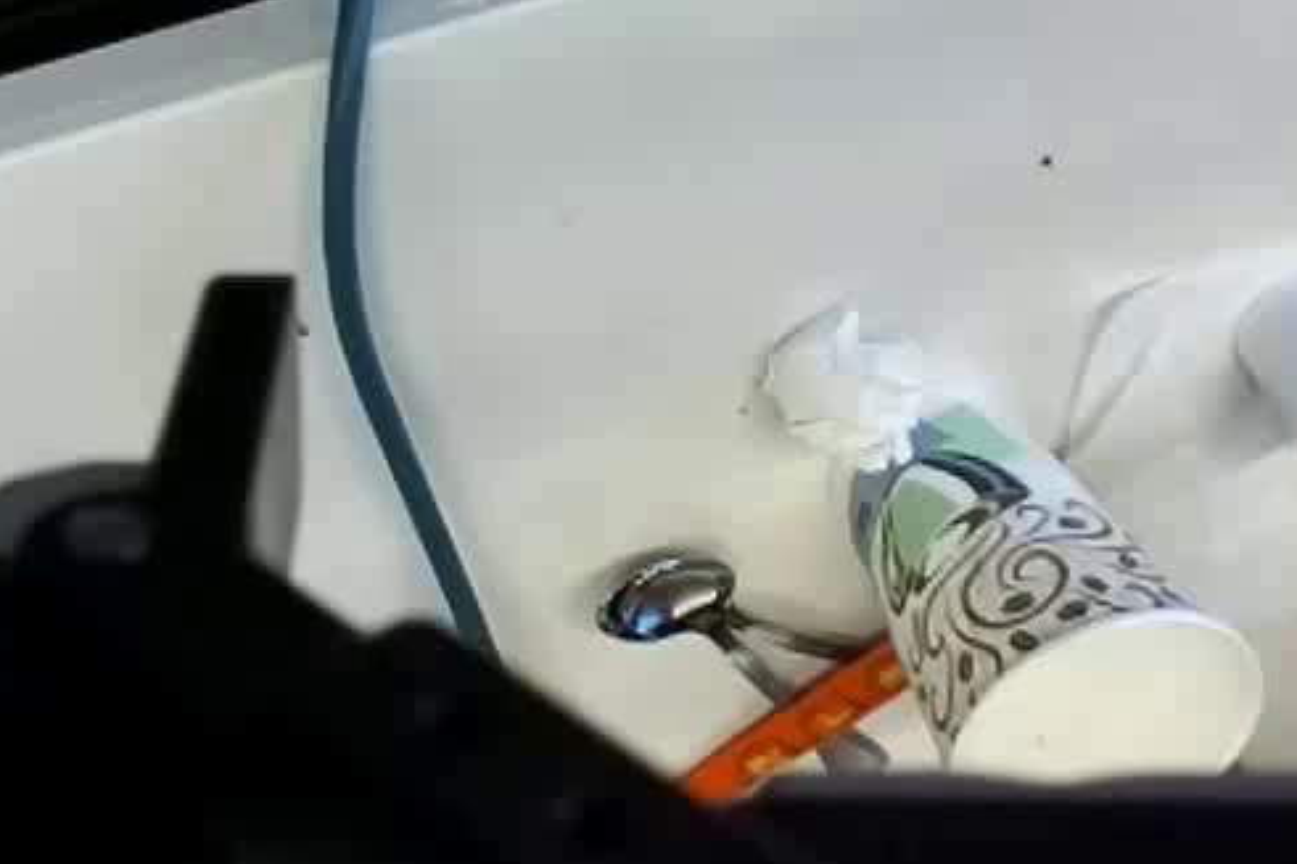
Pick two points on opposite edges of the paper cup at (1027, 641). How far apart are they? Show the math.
Actual size ≈ 7.3 cm
Edges: (935, 739), (1128, 536)
Size in pixels = √((1128 - 935)² + (739 - 536)²) = 280 px
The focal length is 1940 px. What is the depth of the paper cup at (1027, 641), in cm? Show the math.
Distance = focal length · actual size / size in pixels = 1940 · 7.3 / 280 = 50.6 cm
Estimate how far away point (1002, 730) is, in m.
0.489
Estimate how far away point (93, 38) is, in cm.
50.4
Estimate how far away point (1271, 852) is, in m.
0.092
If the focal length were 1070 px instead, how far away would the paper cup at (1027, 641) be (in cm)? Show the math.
Distance = focal length · actual size / size in pixels = 1070 · 7.3 / 280 = 27.9 cm
